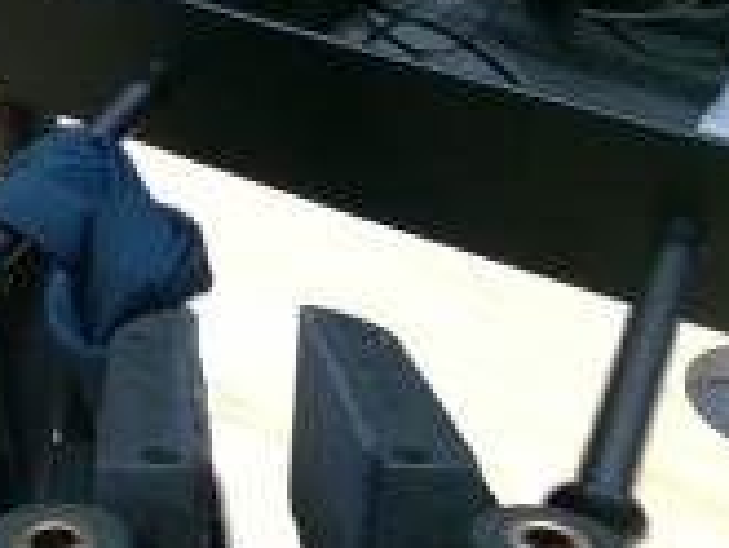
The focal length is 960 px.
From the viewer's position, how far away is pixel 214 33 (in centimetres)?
12.0

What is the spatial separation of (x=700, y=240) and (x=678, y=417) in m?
0.239

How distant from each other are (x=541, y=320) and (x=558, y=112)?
0.856 ft

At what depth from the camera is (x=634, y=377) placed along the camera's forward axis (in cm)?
9.8

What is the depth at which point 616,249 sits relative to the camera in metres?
0.119

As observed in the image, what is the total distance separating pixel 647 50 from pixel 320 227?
156.7 centimetres

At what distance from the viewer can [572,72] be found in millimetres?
1769

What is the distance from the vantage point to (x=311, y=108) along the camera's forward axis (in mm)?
122

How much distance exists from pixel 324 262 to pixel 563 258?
10.26 inches

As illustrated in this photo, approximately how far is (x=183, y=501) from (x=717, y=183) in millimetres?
67

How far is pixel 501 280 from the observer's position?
0.381 m

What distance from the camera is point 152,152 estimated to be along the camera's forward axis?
42.8cm

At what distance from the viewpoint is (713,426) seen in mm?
338

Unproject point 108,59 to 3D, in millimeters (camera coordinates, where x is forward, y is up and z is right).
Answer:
(130, 29, -35)

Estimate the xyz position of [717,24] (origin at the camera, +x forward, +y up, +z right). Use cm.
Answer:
(188.4, 43.1, 60.0)

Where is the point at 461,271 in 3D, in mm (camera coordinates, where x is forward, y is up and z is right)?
(383, 0, 35)

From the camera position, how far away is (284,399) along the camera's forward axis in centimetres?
32.6
